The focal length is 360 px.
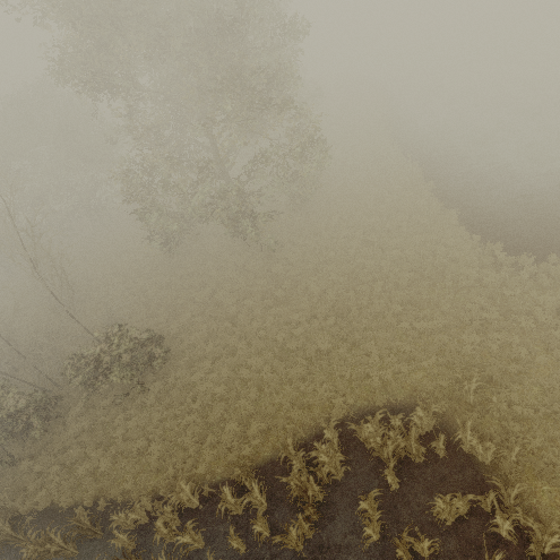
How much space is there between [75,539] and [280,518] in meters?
7.48

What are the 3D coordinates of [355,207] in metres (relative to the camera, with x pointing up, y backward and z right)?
(5.20, -25.30, 5.46)

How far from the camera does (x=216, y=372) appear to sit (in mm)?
17894

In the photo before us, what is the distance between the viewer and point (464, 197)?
22.3m

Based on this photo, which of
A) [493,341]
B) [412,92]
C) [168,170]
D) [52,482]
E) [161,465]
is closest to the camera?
[493,341]

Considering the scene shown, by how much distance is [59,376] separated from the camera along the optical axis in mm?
21407

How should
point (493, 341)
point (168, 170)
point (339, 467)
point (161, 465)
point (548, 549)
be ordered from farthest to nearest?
point (168, 170) > point (161, 465) > point (493, 341) > point (339, 467) > point (548, 549)

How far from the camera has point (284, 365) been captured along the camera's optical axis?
55.3ft

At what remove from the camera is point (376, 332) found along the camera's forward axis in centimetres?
1665

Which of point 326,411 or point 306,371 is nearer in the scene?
point 326,411

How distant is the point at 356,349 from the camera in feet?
53.8

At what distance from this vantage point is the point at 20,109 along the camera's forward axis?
1329 inches

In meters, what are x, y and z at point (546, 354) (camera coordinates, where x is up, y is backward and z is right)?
(-2.74, -13.10, 9.91)

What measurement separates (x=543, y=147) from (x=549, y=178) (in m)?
4.45

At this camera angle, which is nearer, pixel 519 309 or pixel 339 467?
pixel 339 467

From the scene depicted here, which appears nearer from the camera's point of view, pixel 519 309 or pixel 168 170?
pixel 519 309

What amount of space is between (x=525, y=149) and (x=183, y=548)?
97.4ft

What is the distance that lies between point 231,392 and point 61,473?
797 centimetres

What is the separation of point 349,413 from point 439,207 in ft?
46.7

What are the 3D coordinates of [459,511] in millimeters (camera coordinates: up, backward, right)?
(-6291, -10015, 4930)
